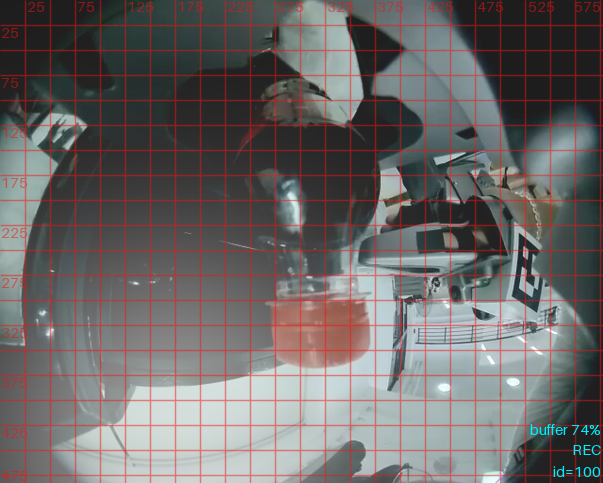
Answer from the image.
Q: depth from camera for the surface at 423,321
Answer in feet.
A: 14.3 feet
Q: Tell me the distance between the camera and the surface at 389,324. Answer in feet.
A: 7.2 feet
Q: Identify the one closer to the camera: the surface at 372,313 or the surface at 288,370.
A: The surface at 288,370
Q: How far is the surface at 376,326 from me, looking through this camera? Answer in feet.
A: 6.0 feet
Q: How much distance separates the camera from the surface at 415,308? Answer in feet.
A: 15.1 feet
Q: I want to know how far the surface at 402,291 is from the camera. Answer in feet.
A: 6.0 feet
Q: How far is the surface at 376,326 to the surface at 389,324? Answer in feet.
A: 2.3 feet
